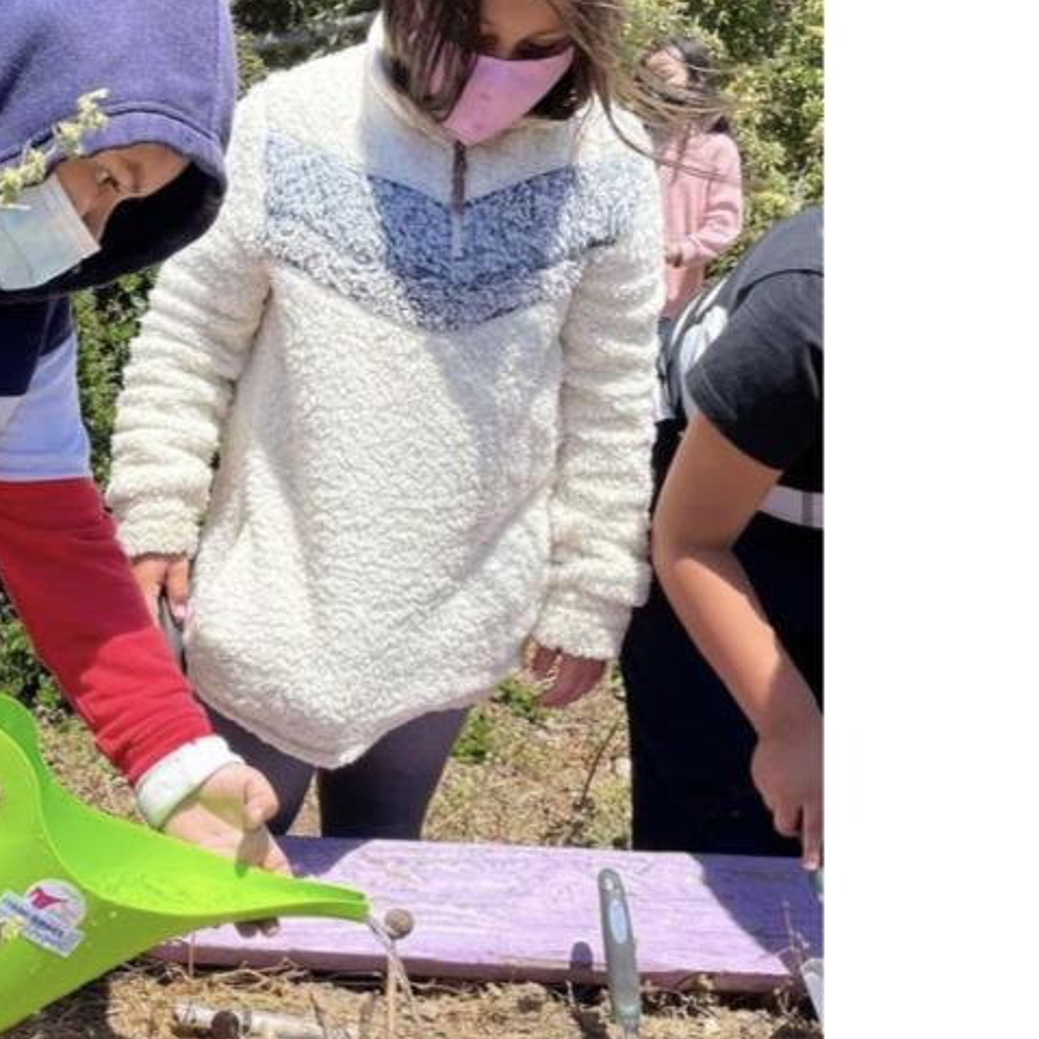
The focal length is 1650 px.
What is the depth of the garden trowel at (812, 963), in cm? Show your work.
Opposite edges: (814, 868), (814, 1017)
True size ≈ 14.3 cm
Size in the image = 1017 - 868 = 149 px
Distance from the camera = focal length · true size / size in the image = 1650 · 14.3 / 149 = 158.4 cm
